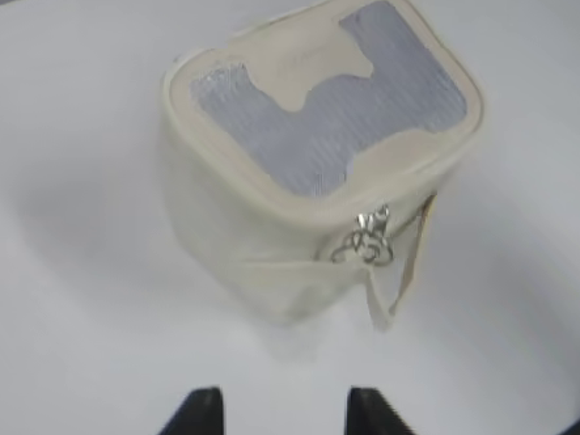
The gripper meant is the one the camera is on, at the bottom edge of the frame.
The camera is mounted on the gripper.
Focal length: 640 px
How far does the hand have to reach forward to get level with the bag @ (297, 161)? Tell me briefly.
9.7 inches.
Which direction and how far sideways to align the fingertips with the bag @ (297, 161)? Tell me briefly.
My estimate is 0.5 inches to the right.
